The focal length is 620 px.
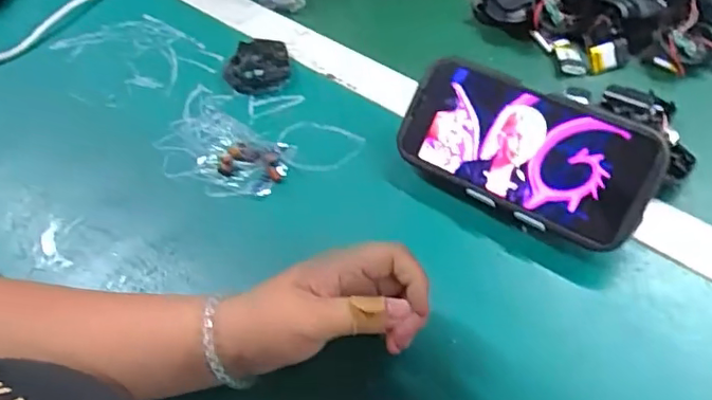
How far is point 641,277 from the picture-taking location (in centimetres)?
40.2

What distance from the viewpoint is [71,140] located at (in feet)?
1.815

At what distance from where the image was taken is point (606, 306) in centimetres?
39.8

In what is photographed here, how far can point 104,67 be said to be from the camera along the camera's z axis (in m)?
0.594

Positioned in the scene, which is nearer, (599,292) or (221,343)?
(221,343)

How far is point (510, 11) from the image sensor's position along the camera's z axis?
1.800 ft

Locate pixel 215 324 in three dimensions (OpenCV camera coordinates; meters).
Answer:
(-0.081, 0.071, 0.352)

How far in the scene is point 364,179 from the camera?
18.94 inches

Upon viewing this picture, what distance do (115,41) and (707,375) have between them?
57.2 centimetres

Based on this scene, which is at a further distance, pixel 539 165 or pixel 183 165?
pixel 183 165

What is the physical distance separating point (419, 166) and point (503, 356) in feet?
0.486

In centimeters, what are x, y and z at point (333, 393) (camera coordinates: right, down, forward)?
(-1.4, 12.2, 38.8)

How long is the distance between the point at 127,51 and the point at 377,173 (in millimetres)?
296

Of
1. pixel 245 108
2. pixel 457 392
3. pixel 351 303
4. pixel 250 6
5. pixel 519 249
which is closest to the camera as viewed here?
pixel 351 303

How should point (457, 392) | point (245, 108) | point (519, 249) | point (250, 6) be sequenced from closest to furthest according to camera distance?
point (457, 392)
point (519, 249)
point (245, 108)
point (250, 6)

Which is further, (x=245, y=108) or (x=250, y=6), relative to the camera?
(x=250, y=6)

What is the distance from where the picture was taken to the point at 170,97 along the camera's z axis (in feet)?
1.840

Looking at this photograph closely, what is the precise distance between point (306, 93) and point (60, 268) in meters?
0.244

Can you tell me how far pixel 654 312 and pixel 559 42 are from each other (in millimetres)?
258

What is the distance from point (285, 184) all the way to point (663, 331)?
0.929 ft

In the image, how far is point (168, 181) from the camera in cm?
50.2

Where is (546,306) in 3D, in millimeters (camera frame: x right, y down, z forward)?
(125, 70, 406)

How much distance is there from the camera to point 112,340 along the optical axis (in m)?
0.369
